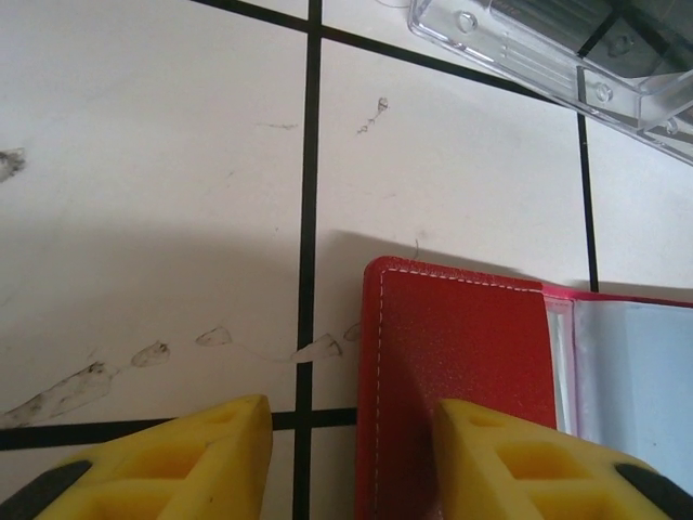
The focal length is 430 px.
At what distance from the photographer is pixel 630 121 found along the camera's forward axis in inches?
6.28

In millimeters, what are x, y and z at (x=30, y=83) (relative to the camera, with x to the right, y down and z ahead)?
(-64, -36, 87)

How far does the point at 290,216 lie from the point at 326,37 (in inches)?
2.02

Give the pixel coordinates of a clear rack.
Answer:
(541, 49)

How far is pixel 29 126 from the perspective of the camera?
3.37 inches

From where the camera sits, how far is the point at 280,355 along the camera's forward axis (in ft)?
0.32

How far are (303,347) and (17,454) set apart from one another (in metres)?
0.06

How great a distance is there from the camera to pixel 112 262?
0.288ft

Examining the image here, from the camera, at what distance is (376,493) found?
0.09 metres

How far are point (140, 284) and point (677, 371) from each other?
0.16 m

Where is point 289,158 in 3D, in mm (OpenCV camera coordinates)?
(-14, -26, 106)

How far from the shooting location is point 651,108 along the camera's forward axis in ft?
0.53

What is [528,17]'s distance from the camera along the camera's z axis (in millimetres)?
143

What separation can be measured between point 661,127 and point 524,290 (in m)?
0.11

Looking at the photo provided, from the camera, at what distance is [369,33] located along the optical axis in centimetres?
12.1

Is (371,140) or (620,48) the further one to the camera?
(620,48)

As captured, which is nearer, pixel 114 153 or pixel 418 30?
pixel 114 153

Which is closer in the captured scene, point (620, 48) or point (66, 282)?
point (66, 282)
